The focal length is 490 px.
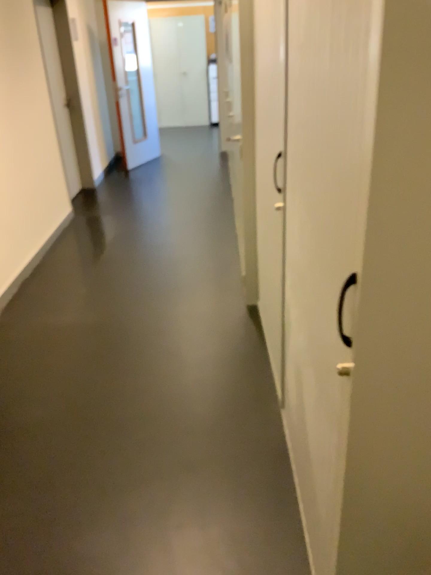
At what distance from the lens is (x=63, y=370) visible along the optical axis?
8.46 feet

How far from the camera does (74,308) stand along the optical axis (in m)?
3.19

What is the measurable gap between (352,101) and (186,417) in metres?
1.70

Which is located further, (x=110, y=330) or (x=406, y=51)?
(x=110, y=330)

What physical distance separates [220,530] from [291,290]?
0.88 metres

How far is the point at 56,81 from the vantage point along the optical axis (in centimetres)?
452

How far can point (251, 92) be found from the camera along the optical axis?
2.16 m

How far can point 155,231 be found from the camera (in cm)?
443

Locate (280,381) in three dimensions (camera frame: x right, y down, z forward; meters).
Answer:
(0.25, 0.38, 1.86)

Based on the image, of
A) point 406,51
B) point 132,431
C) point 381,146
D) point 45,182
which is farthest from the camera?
point 45,182

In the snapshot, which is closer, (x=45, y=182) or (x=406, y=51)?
(x=406, y=51)

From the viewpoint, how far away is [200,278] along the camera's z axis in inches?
137

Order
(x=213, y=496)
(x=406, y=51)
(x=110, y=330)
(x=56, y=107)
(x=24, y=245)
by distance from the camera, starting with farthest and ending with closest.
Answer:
(x=56, y=107) > (x=24, y=245) > (x=110, y=330) > (x=213, y=496) > (x=406, y=51)

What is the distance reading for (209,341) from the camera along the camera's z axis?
2756 mm

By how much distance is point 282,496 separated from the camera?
1801 millimetres

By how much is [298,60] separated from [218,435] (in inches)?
59.1

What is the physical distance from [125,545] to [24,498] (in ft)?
1.54

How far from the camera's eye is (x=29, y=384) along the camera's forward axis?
8.17 feet

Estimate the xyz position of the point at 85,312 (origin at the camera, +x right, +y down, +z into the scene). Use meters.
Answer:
(-0.83, 0.20, 3.13)

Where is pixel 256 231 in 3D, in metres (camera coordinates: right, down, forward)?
(0.24, -0.29, 2.86)

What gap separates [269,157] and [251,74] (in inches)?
16.0

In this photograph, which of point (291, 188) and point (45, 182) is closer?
point (291, 188)

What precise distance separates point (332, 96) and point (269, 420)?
1.57m
